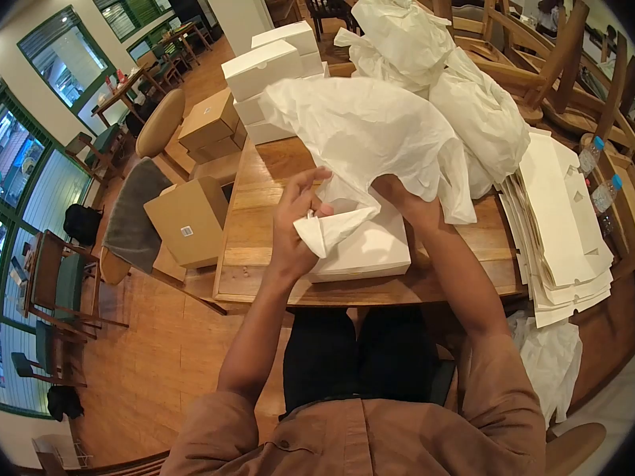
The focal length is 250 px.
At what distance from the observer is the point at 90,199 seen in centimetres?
196.5

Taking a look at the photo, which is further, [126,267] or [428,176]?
[126,267]

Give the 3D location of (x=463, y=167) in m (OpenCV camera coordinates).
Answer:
(0.191, -0.091, 0.269)

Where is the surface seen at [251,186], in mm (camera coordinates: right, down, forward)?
(-153, -120, 546)

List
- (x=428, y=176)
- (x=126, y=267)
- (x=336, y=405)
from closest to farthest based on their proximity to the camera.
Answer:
(x=428, y=176) < (x=336, y=405) < (x=126, y=267)

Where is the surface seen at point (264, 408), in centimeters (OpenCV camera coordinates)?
(-26.1, 87.0, 100.0)

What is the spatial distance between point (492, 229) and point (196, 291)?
3.197 feet

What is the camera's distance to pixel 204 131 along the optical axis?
0.88 meters

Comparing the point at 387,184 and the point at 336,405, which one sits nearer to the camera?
the point at 387,184

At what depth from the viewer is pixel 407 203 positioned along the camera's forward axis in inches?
12.08

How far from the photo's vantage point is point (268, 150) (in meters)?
0.58

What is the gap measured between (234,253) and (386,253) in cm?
29.7

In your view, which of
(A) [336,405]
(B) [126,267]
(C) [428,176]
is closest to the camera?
(C) [428,176]

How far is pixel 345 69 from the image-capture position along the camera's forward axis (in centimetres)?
74.0

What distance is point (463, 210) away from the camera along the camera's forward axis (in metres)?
0.27

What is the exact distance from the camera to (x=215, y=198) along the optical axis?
2.257 ft

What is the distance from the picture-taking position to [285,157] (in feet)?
1.85

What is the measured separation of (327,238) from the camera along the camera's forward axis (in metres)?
0.25

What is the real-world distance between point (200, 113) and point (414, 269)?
107.2 centimetres

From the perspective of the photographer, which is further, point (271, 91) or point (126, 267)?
point (126, 267)

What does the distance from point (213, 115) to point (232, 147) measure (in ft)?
0.55

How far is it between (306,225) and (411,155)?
16.4 cm

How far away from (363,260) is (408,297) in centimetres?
11.4
